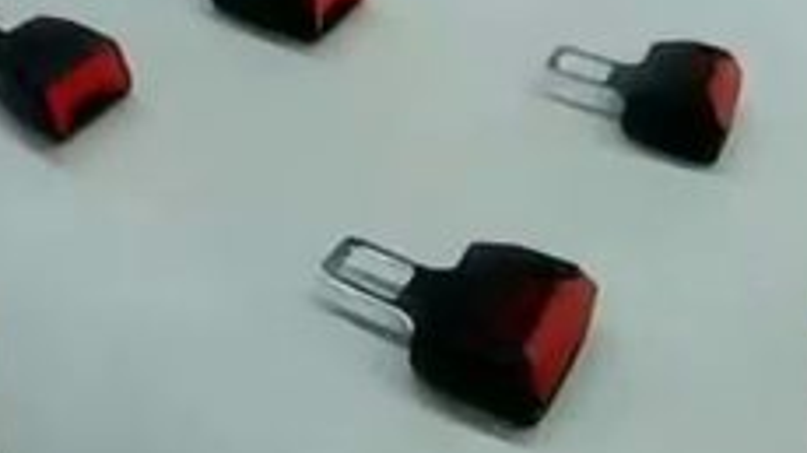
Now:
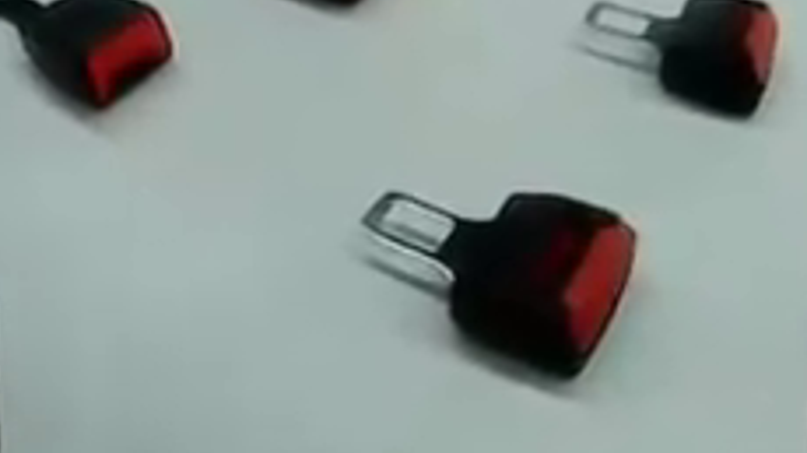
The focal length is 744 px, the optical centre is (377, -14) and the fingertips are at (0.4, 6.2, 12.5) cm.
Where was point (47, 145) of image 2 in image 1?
[5, 176]
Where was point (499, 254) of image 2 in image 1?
[459, 304]
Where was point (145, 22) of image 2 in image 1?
[104, 54]
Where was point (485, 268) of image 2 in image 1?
[445, 317]
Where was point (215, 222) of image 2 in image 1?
[174, 262]
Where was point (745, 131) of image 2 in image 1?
[707, 179]
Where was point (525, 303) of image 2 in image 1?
[485, 354]
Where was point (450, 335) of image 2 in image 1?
[410, 383]
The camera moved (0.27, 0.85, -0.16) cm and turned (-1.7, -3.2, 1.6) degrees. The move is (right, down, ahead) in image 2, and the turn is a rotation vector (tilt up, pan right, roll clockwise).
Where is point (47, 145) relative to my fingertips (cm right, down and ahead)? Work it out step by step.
In image 1: (5, 176)
Lens distortion: too large to triangulate
Estimated depth ~ 31.1 cm
Right of the camera ~ -15.1 cm
Down from the camera ~ 7.3 cm
From the fingertips = (right, down, depth) - fingertips = (-15.1, 7.3, 31.1) - (0.4, 6.2, 12.5) = (-15.5, 1.1, 18.6) cm
Is that point where the fingertips would close? no
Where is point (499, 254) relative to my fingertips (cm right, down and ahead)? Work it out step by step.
In image 1: (459, 304)
Lens distortion: too large to triangulate
Estimated depth ~ 21.8 cm
Right of the camera ~ 3.8 cm
Down from the camera ~ 8.3 cm
From the fingertips = (right, down, depth) - fingertips = (3.8, 8.3, 21.8) - (0.4, 6.2, 12.5) = (3.4, 2.1, 9.3) cm
Is that point where the fingertips would close? no
